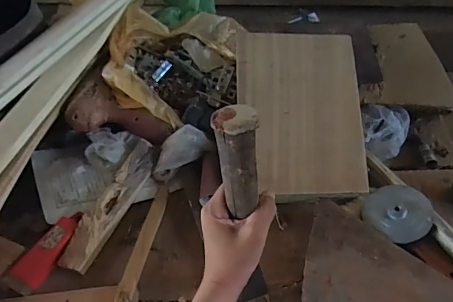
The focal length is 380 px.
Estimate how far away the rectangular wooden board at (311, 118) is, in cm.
58.4
